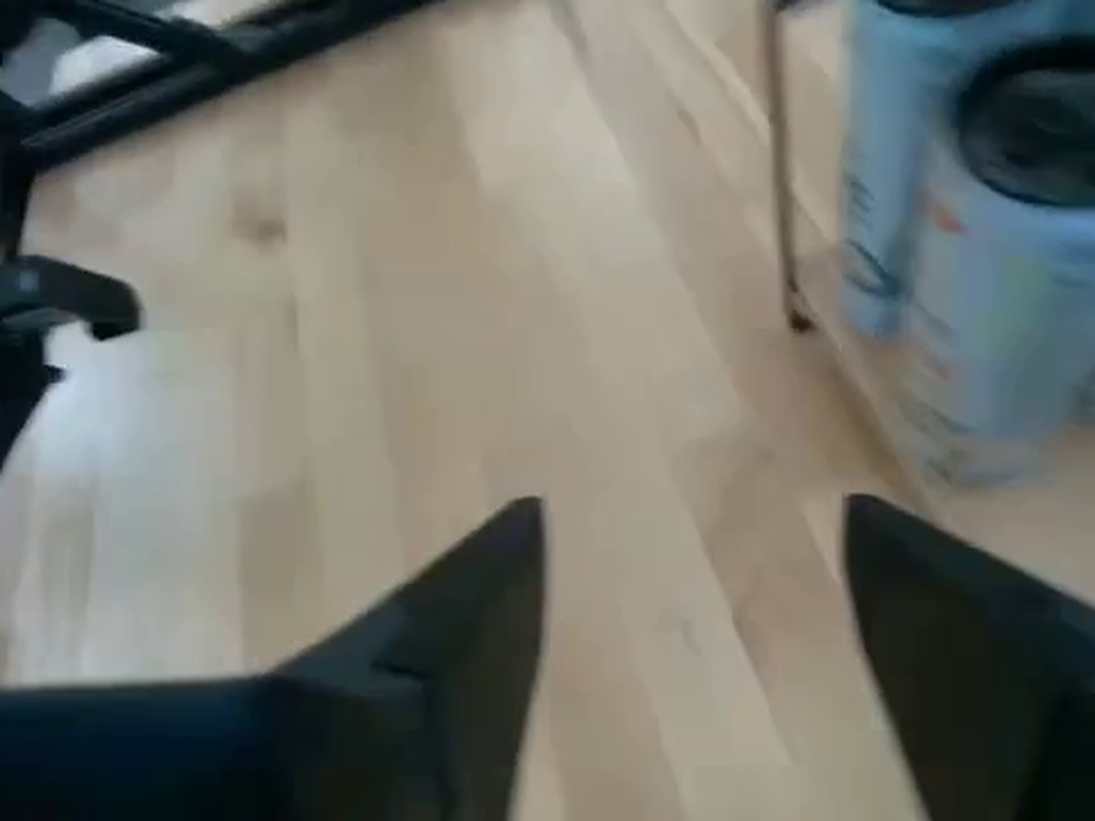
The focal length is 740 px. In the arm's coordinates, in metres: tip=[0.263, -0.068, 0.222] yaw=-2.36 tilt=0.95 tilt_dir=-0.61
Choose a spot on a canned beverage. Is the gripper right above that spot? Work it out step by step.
Canned beverage: at (1071, 149)
Where the gripper would land: (782, 748)
Offset right in the picture ≈ 0.090 m
Offset up in the picture ≈ 0.101 m
Picture right, in the arm's axes = (cos(yaw), sin(yaw)) = (cos(-2.36), sin(-2.36)) = (-0.710, -0.704)
Picture up, in the arm's axes = (-sin(yaw), cos(yaw)) = (0.704, -0.710)
Move = offset right * picture right + offset up * picture up = 0.090 * (-0.710, -0.704) + 0.101 * (0.704, -0.710) = (0.007, -0.135) m
Goal = tip + move = (0.263, -0.068) + (0.007, -0.135) = (0.270, -0.203) m
Distance to move = sqrt(0.007^2 + (-0.135)^2) = 0.135 m
Lined up (within 0.02 m)? 0.135 >= 0.02, so no
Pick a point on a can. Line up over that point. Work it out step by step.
Can: at (925, 42)
Where the gripper would land: (782, 748)
Offset right in the picture ≈ 0.065 m
Offset up in the picture ≈ 0.145 m
Picture right, in the arm's axes = (cos(yaw), sin(yaw)) = (cos(-2.36), sin(-2.36)) = (-0.710, -0.704)
Picture up, in the arm's axes = (-sin(yaw), cos(yaw)) = (0.704, -0.710)
Move = offset right * picture right + offset up * picture up = 0.065 * (-0.710, -0.704) + 0.145 * (0.704, -0.710) = (0.056, -0.149) m
Goal = tip + move = (0.263, -0.068) + (0.056, -0.149) = (0.319, -0.217) m
Distance to move = sqrt(0.056^2 + (-0.149)^2) = 0.159 m
Lined up already (within 0.02 m)? 0.159 >= 0.02, so no
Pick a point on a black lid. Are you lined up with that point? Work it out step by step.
Black lid: at (1087, 106)
Where the gripper would land: (782, 748)
Offset right in the picture ≈ 0.097 m
Offset up in the picture ≈ 0.115 m
Picture right, in the arm's axes = (cos(yaw), sin(yaw)) = (cos(-2.36), sin(-2.36)) = (-0.710, -0.704)
Picture up, in the arm's axes = (-sin(yaw), cos(yaw)) = (0.704, -0.710)
Move = offset right * picture right + offset up * picture up = 0.097 * (-0.710, -0.704) + 0.115 * (0.704, -0.710) = (0.012, -0.150) m
Goal = tip + move = (0.263, -0.068) + (0.012, -0.150) = (0.275, -0.218) m
Distance to move = sqrt(0.012^2 + (-0.150)^2) = 0.150 m
Lined up (within 0.02 m)? 0.150 >= 0.02, so no
